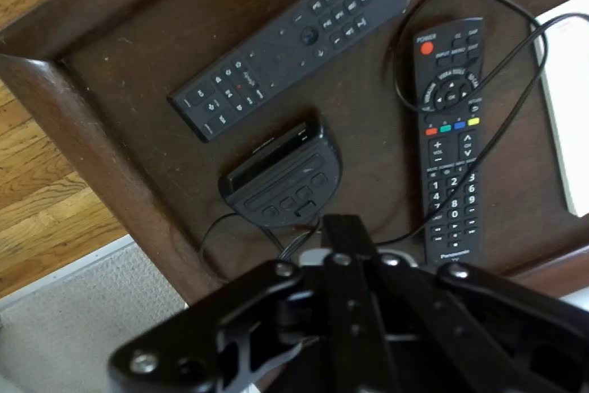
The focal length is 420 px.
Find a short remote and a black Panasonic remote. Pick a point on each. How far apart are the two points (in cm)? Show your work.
Short remote: pixel (335, 16), depth ≈ 27.4 cm
Black Panasonic remote: pixel (448, 45), depth ≈ 28.7 cm
Offset across the image ≈ 8.2 cm
Depth offset = 28.7 − 27.4 = 1.3 cm
Total distance = √(offset across the image² + depth offset²) = √(8.2² + 1.3²) = 8.3 cm
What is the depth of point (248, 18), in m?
0.29
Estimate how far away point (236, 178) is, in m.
0.33
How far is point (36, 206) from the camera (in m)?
1.10
